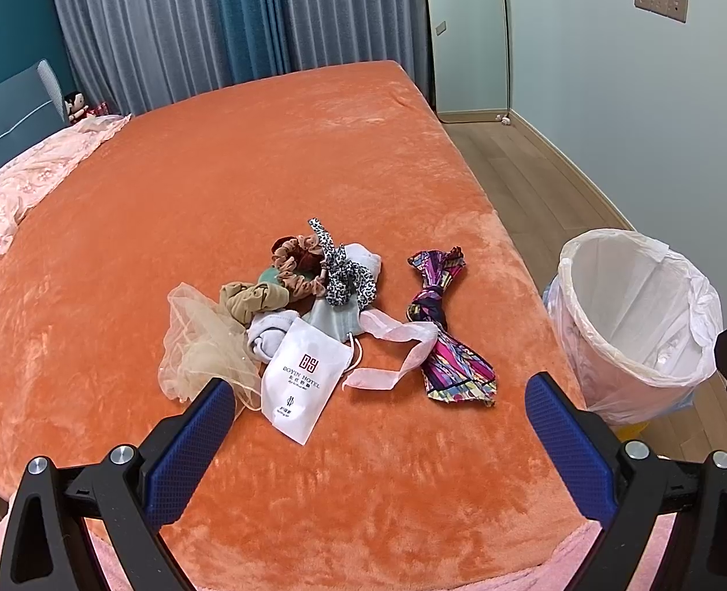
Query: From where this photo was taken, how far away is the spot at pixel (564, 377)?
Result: 31.7 centimetres.
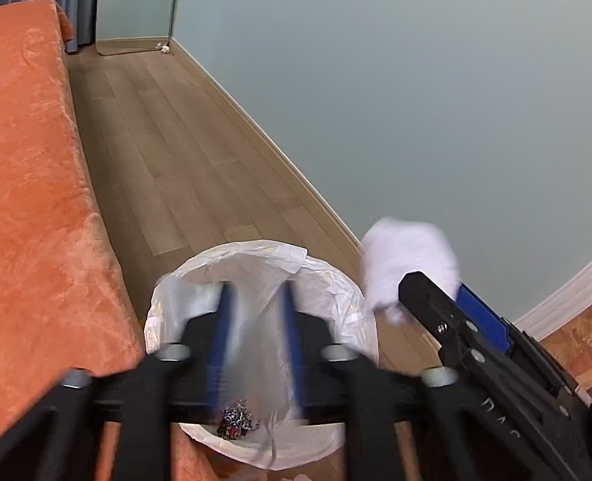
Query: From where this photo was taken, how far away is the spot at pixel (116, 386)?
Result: 7.2 centimetres.
